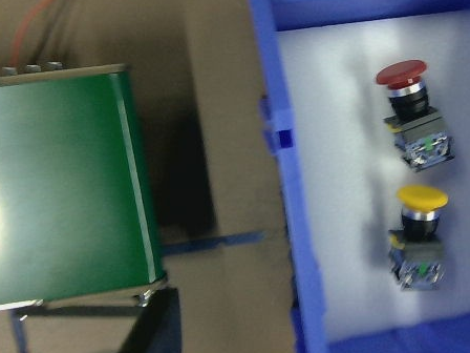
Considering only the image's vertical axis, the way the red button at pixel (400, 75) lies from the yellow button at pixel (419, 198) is up.
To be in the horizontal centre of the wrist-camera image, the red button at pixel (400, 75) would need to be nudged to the left.
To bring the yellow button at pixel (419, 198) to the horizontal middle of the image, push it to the left.
